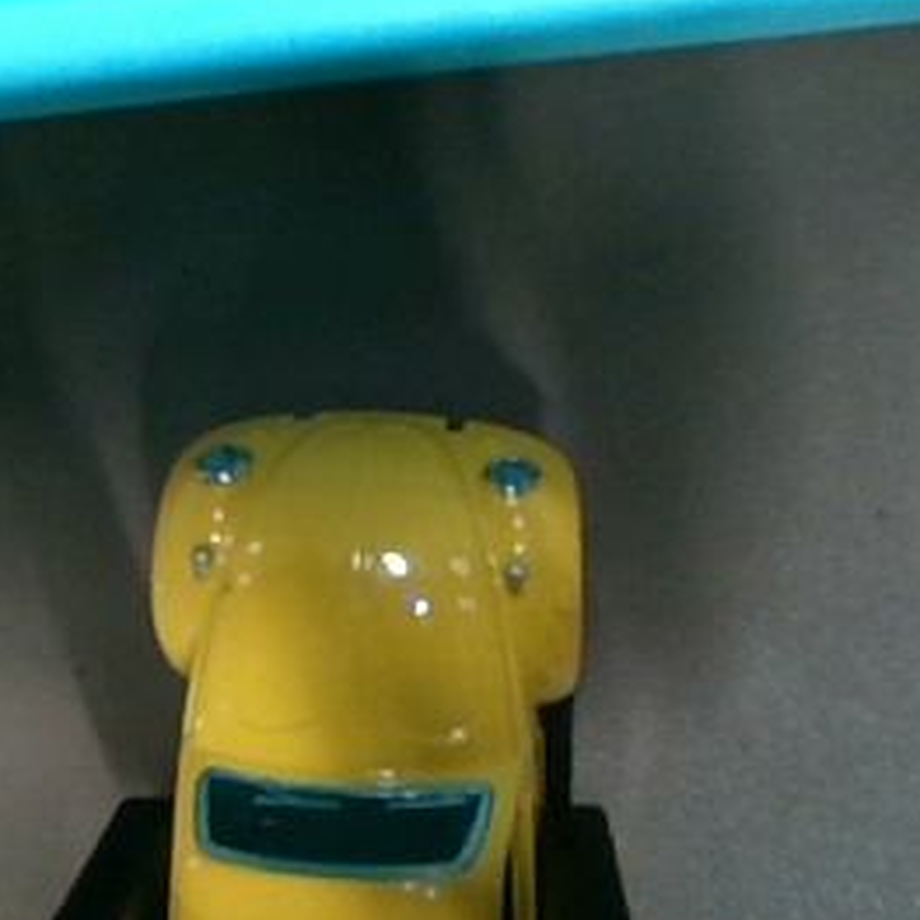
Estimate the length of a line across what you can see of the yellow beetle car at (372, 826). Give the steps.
True span ≈ 3.7 cm
Opposite edges: (176, 832), (536, 822)
Span in the image = sqrt((536 - 176)^2 + (832 - 822)^2) = 360 px
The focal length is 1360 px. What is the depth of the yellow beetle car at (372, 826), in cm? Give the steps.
Depth = focal length * true span / span in the image = 1360 * 3.7 / 360 = 14.0 cm
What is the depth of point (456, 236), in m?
0.160
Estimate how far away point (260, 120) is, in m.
0.160
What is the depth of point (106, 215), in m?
0.163
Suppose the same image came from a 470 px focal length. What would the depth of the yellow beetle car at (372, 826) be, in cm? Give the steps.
Depth = focal length * true span / span in the image = 470 * 3.7 / 360 = 4.8 cm
